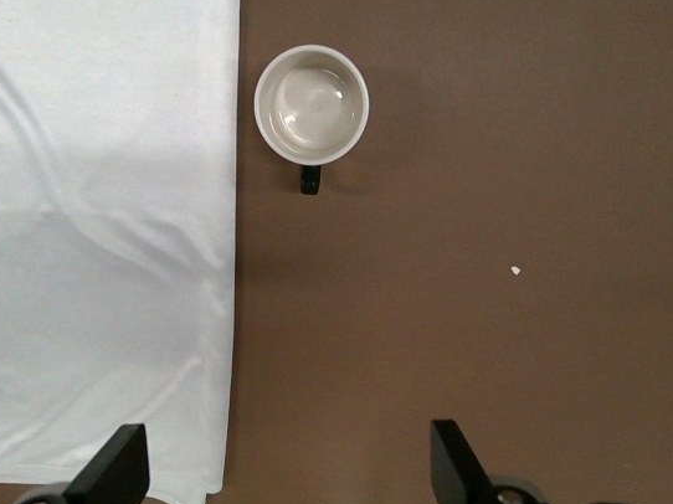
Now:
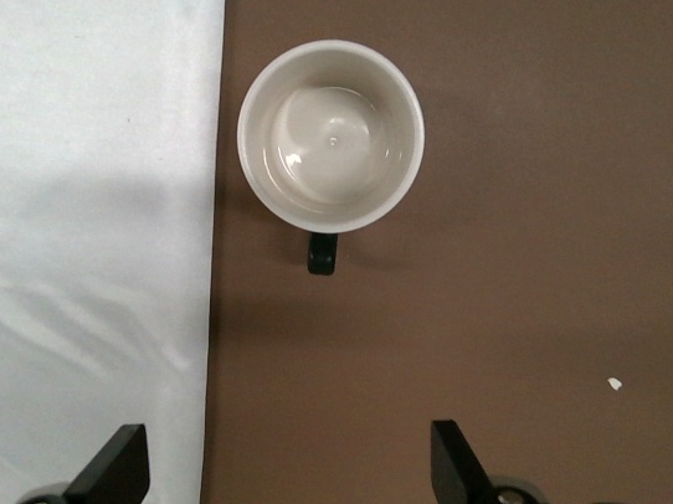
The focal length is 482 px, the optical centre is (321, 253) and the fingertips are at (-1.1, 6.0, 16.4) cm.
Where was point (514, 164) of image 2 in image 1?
[440, 118]
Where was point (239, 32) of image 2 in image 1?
[250, 33]
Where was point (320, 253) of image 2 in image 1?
[308, 179]
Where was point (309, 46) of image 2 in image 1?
[297, 48]
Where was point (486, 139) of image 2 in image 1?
[420, 101]
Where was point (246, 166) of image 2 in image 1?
[260, 125]
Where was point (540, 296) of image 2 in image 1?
[461, 209]
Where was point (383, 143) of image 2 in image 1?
[350, 106]
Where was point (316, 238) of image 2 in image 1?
[305, 169]
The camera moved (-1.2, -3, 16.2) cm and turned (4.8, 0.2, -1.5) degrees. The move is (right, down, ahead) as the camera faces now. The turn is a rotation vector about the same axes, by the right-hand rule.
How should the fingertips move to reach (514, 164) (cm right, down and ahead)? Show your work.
Match in image 1: (440, 118)
Lens distortion: small
Without the rotation = (440, 118) rotated by (-4.8, -0.2, 1.5) degrees = (439, 164)
Disparity in x = 439 - 514 = -75 px
Pixels from centre = 439 - 321 = 118 px
Depth = (focal length * move right - pixels from centre * move ahead) / disparity = (482 * (-1.2) - 118 * 16.2) / (-75) = (-578.4 - 1911.6) / (-75) = -2490 / (-75) = 33.2 cm
Right of the camera = (x - centre x) * depth / focal length = (514 - 321) * 33.2 / 482 = 13.3 cm
Down from the camera = (y - centre y) * depth / focal length = (164 - 253) * 33.2 / 482 = -6.1 cm
From the fingertips = (right, down, depth) - fingertips = (13.3, -6.1, 33.2) - (-1.1, 6.0, 16.4) = (14.4, -12.1, 16.8) cm
If I closed now, would that point be between the fingertips? no
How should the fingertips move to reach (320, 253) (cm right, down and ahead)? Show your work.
Match in image 1: (308, 179)
Lens distortion: small
Without the rotation = (308, 179) rotated by (-4.8, -0.2, 1.5) degrees = (308, 220)
Disparity in y = 220 - 253 = -33 px
Pixels from centre = 220 - 253 = -33 px
Depth = (focal length * move down - pixels from centre * move ahead) / disparity = (482 * (-3) - (-33) * 16.2) / (-33) = (-1446 - (-534.6)) / (-33) = -911.4 / (-33) = 27.6 cm
Right of the camera = (x - centre x) * depth / focal length = (320 - 321) * 27.6 / 482 = -0.1 cm
Down from the camera = (y - centre y) * depth / focal length = (253 - 253) * 27.6 / 482 = 0.0 cm
From the fingertips = (right, down, depth) - fingertips = (-0.1, 0.0, 27.6) - (-1.1, 6.0, 16.4) = (1.0, -6.0, 11.2) cm
If I closed now, would that point be between the fingertips? no
